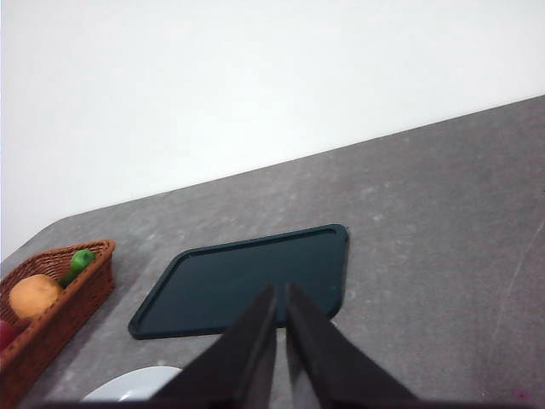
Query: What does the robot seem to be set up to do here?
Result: Move items between containers
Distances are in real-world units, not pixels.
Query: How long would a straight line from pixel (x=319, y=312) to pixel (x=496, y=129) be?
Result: Looks like 60.4 cm.
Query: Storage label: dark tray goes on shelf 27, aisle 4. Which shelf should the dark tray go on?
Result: The dark tray should go on shelf 27.
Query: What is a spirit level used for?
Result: It is used to check whether a surface is level or upright.
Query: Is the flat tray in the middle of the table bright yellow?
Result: No, it's dark.
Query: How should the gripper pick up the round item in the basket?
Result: Grip it gently from above so it isn't squashed.
